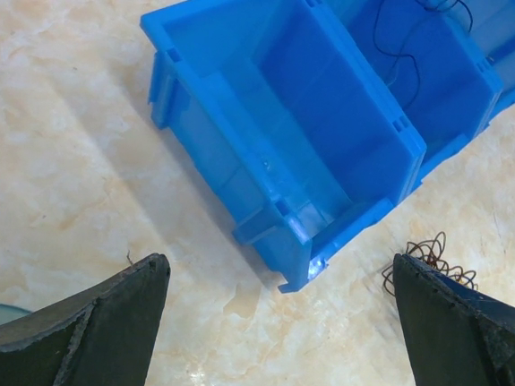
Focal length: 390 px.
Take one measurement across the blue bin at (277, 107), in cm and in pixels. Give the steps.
True size ~ 18.2 cm
Edges: (198, 168), (361, 55)
Apparent size = sqrt((361 - 198)**2 + (168 - 55)**2) = 198 px
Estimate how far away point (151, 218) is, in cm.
35.4
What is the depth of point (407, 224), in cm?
46.5
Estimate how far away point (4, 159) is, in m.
0.32
